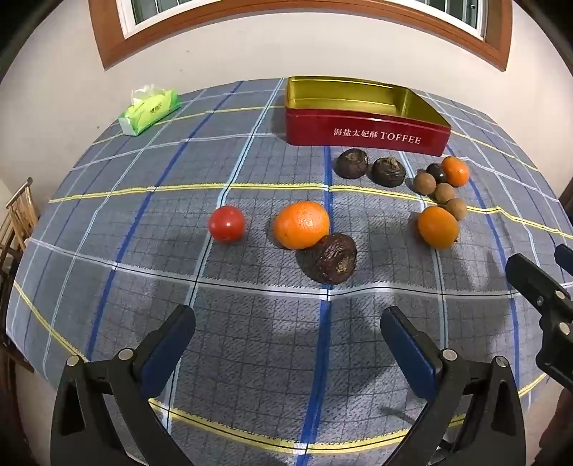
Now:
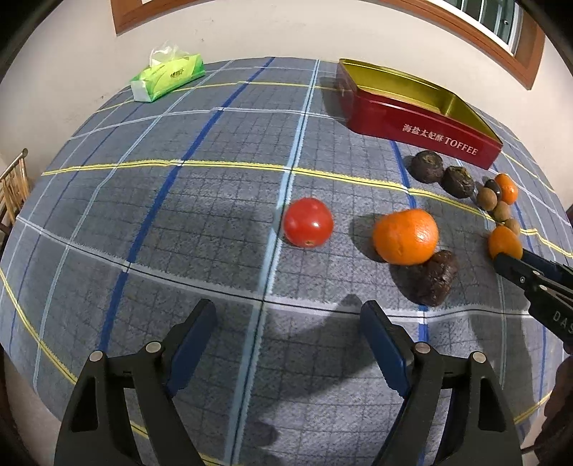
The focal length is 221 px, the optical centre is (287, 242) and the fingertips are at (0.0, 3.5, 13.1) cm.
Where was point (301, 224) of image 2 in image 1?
[218, 225]
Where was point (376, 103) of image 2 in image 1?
[303, 116]
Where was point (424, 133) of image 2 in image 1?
[356, 133]
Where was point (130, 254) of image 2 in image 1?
[118, 257]
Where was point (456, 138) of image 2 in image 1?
[393, 131]
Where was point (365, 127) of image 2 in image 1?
[298, 139]
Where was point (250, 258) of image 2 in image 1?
[191, 253]
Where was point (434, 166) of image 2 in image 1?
[356, 162]
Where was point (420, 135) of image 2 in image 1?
[353, 135]
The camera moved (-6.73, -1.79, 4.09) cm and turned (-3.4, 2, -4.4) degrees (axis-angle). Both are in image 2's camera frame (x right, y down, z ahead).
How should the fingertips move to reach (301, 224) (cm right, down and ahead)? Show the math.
In image 1: (218, 225)
Lens distortion: small
Without the rotation = (218, 225) rotated by (3.4, -2, 4.4) degrees = (211, 206)
Parallax in x = 211 - 301 = -90 px
Pixels from centre = 211 - 287 = -76 px
Depth = (focal length × move right - pixels from centre × move ahead) / parallax = (221 × (-6.73) - (-76) × 4.09) / (-90) = (-1487.33 - (-310.84)) / (-90) = -1176.49 / (-90) = 13.1 cm
Right of the camera = (x - centre x) × depth / focal length = (301 - 287) × 13.1 / 221 = 0.8 cm
Down from the camera = (y - centre y) × depth / focal length = (224 - 242) × 13.1 / 221 = -1.1 cm
Offset = (right, down, depth) - fingertips = (0.8, -1.1, 13.1) - (0.0, 3.5, 13.1) = (0.8, -4.6, 0.0) cm
Is that point where the fingertips would close? no
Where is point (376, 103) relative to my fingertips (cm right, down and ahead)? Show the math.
In image 1: (303, 116)
Lens distortion: too large to triangulate
Estimated depth ≈ 17.3 cm
Right of the camera ≈ 8.8 cm
Down from the camera ≈ -13.7 cm
Offset = (right, down, depth) - fingertips = (8.8, -13.7, 17.3) - (0.0, 3.5, 13.1) = (8.8, -17.2, 4.2) cm
Is that point where the fingertips would close? no
